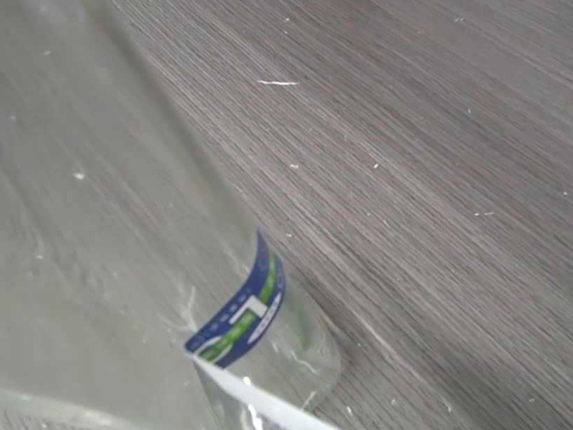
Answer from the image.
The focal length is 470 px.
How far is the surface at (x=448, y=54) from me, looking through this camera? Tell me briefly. The surface at (x=448, y=54) is at a depth of 27.2cm.
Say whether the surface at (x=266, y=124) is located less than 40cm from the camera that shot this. Yes.
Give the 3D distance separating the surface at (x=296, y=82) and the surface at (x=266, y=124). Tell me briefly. The straight-line distance between the surface at (x=296, y=82) and the surface at (x=266, y=124) is 3.4cm.
